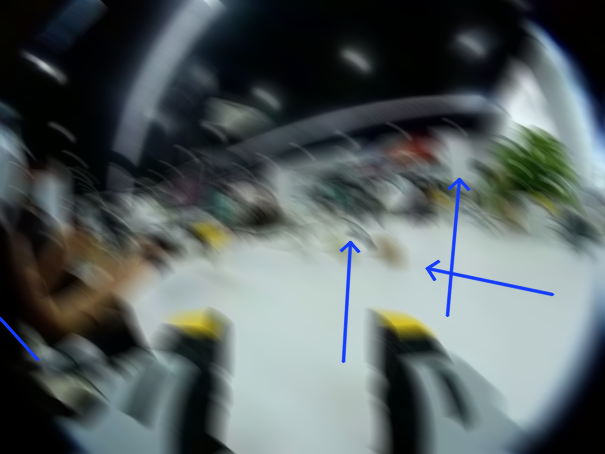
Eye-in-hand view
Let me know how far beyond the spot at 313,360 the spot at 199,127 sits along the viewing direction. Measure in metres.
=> Around 0.54 meters, I think.
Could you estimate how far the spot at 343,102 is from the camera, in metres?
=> 3.35 meters, roughly.
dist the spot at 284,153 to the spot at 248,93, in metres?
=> I get 3.14 meters.
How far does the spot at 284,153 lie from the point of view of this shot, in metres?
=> I'd say 5.84 meters.
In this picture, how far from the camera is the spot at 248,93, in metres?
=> Approximately 2.72 meters.
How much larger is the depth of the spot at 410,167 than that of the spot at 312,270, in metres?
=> The spot at 410,167 is farther by 3.91 meters.
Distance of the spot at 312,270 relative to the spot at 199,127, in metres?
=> About 0.73 meters, straight-line.
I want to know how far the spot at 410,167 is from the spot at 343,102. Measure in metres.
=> I get 2.36 meters.
